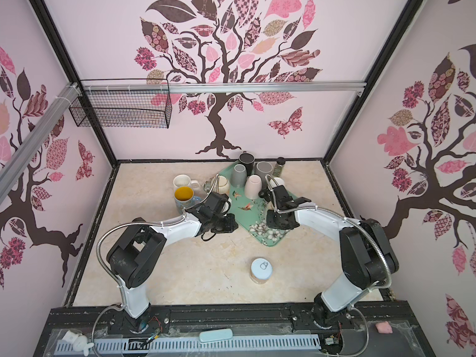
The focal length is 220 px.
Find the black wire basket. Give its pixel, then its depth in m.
(110, 98), 0.950 m
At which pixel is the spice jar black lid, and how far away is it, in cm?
(277, 171), 112.6 cm
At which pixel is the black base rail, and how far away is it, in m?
(300, 318), 0.751 m
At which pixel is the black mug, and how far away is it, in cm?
(246, 158), 111.1 cm
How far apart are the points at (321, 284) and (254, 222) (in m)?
0.335
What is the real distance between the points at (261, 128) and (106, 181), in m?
0.861
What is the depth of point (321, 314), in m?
0.665
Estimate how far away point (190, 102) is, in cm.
102.3
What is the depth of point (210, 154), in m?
1.243
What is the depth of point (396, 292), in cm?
84.2
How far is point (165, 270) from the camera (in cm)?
87.9
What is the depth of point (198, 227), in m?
0.654
